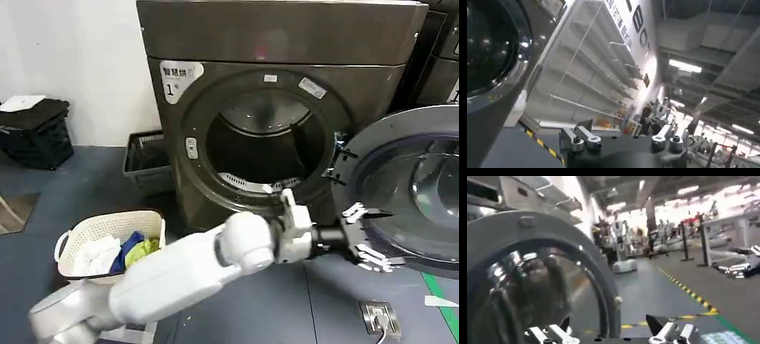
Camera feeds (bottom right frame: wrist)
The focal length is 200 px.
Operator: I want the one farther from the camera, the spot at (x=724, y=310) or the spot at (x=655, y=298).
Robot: the spot at (x=655, y=298)
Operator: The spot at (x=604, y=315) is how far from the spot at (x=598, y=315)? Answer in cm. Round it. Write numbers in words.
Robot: two centimetres
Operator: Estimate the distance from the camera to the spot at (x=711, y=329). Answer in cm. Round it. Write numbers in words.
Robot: one hundred forty-five centimetres
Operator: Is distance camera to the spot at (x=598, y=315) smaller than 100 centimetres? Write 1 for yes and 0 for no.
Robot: 1
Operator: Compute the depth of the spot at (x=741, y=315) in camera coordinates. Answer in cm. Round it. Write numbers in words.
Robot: one hundred fifty-seven centimetres
